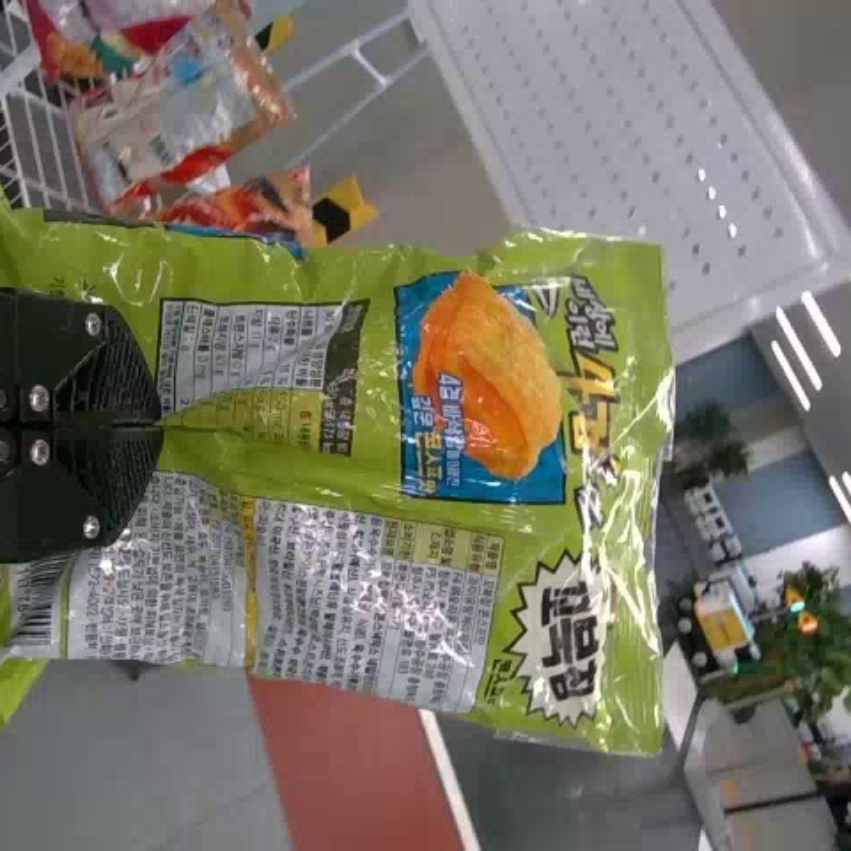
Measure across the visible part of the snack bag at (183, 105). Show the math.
Actual size ≈ 19.4 cm
Edges: (89, 171), (257, 55)
Size in pixels = √((257 − 89)² + (171 − 55)²) = 204 px
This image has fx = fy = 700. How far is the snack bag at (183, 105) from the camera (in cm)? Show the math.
Depth = focal length × actual size / size in pixels = 700 × 19.4 / 204 = 66.6 cm
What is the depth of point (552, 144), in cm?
54.4
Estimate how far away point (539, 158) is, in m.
0.547
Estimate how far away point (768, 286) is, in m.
0.466
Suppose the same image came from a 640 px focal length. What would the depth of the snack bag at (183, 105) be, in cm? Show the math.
Depth = focal length × actual size / size in pixels = 640 × 19.4 / 204 = 60.9 cm
